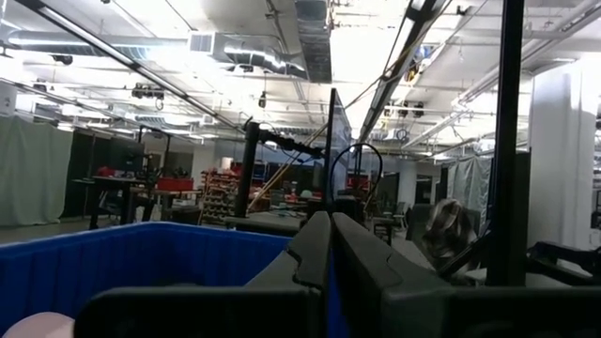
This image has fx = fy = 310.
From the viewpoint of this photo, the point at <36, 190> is 355.4 centimeters away.
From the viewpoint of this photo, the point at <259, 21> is 332.0 centimeters away.
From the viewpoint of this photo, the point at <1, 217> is 319.2 centimeters away.
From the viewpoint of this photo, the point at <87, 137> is 425.5 centimeters away.
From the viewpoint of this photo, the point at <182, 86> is 489.5 centimeters away.
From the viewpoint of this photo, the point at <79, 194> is 413.6 centimeters away.
